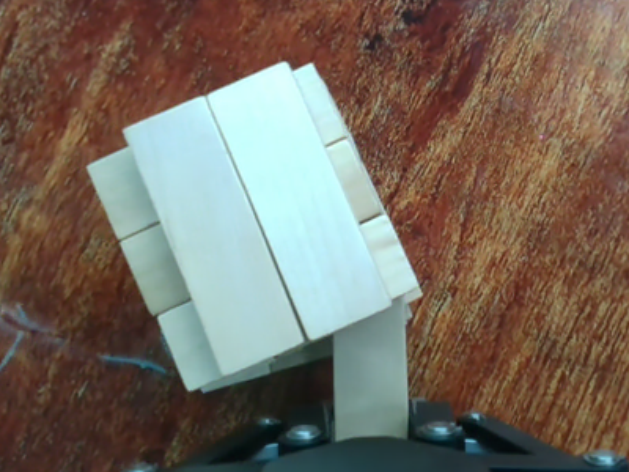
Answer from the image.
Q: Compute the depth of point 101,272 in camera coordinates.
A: 0.315 metres or so.
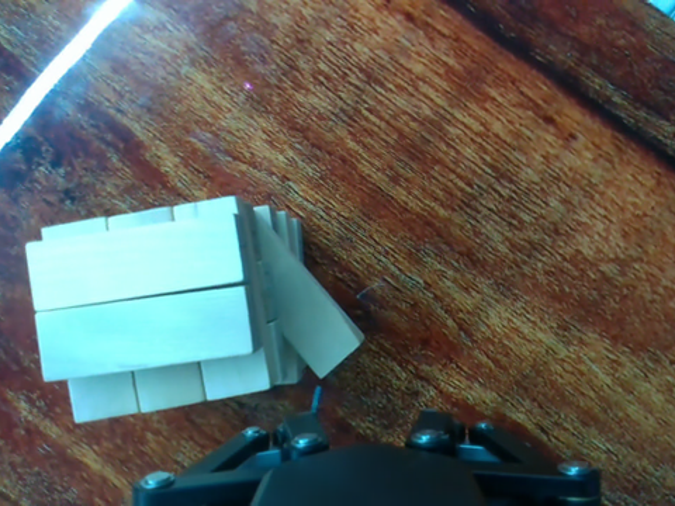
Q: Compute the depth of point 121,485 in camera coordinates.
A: 0.341 metres or so.
